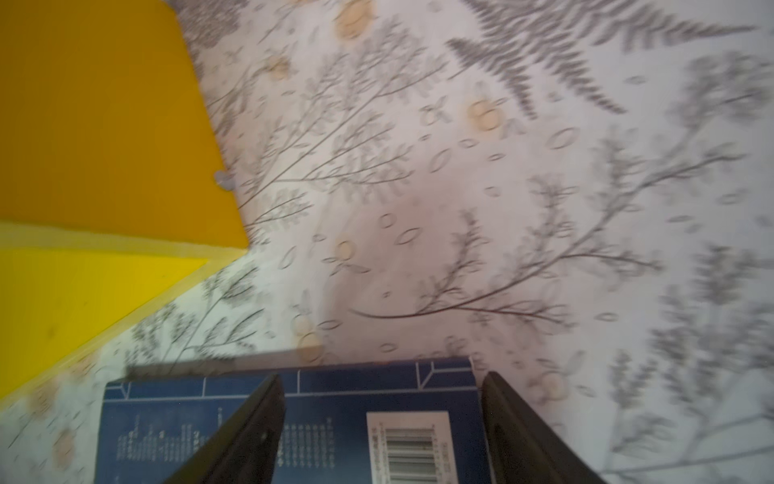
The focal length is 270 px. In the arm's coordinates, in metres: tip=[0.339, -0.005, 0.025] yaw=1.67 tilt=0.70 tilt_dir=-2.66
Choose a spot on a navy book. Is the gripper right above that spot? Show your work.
Navy book: at (383, 424)
Spot straight below the gripper: (383, 387)
Offset right in the picture ≈ 0.000 m
Offset up in the picture ≈ -0.011 m
Picture right, in the arm's axes = (cos(yaw), sin(yaw)) = (cos(1.67), sin(1.67)) = (-0.099, 0.995)
Picture up, in the arm's axes = (-sin(yaw), cos(yaw)) = (-0.995, -0.099)
Move = offset right × picture right + offset up × picture up = 0.000 × (-0.099, 0.995) + (-0.011) × (-0.995, -0.099) = (0.011, 0.001) m
New position = tip + move = (0.339, -0.005) + (0.011, 0.001) = (0.350, -0.004) m
Length of the move = √(0.011² + 0.001²) = 0.011 m
Lined up (within 0.02 m)? 0.011 < 0.02, so yes
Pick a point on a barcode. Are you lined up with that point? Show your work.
Barcode: at (412, 468)
Spot straight below the gripper: (383, 387)
Offset right in the picture ≈ 0.010 m
Offset up in the picture ≈ -0.022 m
Picture right, in the arm's axes = (cos(yaw), sin(yaw)) = (cos(1.67), sin(1.67)) = (-0.099, 0.995)
Picture up, in the arm's axes = (-sin(yaw), cos(yaw)) = (-0.995, -0.099)
Move = offset right × picture right + offset up × picture up = 0.010 × (-0.099, 0.995) + (-0.022) × (-0.995, -0.099) = (0.021, 0.012) m
New position = tip + move = (0.339, -0.005) + (0.021, 0.012) = (0.360, 0.007) m
Length of the move = √(0.021² + 0.012²) = 0.024 m
Lined up (within 0.02 m)? 0.024 ≥ 0.02, so no
